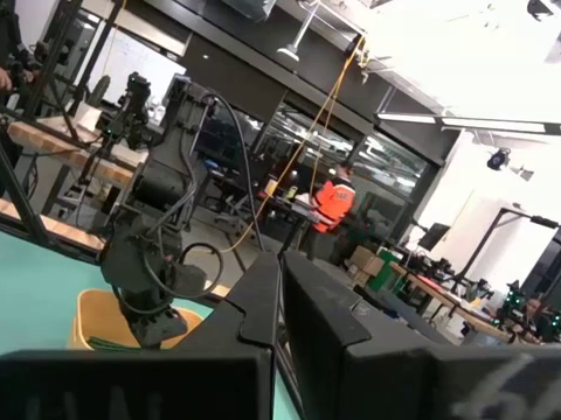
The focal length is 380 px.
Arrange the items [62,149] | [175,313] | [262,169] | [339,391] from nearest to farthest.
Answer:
[339,391]
[175,313]
[62,149]
[262,169]

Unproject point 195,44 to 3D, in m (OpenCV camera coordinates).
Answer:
(-0.882, -1.714, 3.821)

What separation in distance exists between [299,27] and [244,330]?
4548mm

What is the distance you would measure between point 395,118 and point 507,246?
1.95 metres

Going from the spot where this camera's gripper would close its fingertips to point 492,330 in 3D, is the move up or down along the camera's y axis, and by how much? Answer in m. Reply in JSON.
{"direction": "down", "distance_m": 0.838}

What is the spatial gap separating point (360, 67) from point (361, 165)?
117.2 cm

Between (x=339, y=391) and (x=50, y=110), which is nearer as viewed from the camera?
(x=339, y=391)

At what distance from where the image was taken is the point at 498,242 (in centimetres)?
365.7

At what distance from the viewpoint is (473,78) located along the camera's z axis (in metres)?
3.71

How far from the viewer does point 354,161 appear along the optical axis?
4.79m

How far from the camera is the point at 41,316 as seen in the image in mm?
499

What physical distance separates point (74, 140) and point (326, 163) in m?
3.43

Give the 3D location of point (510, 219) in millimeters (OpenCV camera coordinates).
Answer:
(2110, 90, 3628)

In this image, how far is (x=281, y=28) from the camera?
4076 mm

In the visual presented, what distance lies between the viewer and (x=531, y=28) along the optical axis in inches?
109.96

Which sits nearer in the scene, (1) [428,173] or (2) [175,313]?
(2) [175,313]

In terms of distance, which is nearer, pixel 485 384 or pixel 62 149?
pixel 485 384

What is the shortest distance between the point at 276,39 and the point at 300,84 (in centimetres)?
55.7

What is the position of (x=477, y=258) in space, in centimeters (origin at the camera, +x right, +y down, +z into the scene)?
(184.0, 45.4, 368.1)

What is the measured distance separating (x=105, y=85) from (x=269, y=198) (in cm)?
215.0

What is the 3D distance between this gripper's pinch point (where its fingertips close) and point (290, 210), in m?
3.90

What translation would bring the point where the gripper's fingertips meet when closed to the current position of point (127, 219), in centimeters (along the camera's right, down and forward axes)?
(-17.2, -0.6, 29.7)

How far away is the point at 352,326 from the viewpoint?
2.55 inches

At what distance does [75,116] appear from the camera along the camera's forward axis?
1830mm

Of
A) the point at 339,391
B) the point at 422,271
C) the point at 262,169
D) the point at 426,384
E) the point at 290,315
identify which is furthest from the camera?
the point at 262,169

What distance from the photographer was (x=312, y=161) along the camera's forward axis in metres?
4.60

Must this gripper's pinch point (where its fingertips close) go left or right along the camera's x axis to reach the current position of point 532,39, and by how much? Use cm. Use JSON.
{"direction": "right", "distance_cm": 183.9}
